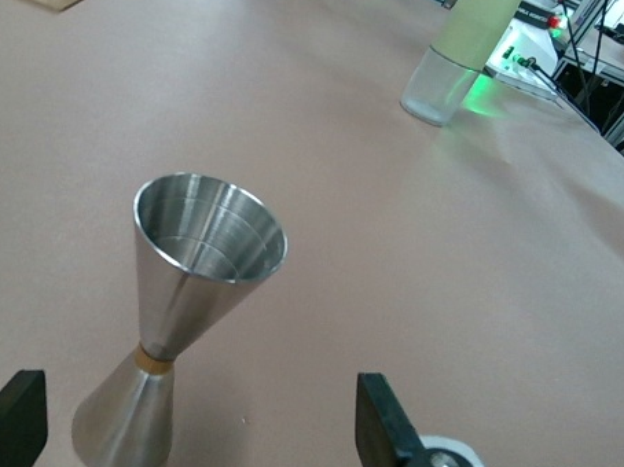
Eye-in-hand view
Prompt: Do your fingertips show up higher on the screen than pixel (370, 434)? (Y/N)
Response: Y.

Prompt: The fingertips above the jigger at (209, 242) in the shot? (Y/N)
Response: N.

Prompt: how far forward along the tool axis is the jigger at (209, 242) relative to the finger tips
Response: 1.6 centimeters in the pointing direction.

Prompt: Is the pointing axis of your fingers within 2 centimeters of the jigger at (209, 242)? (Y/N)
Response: N

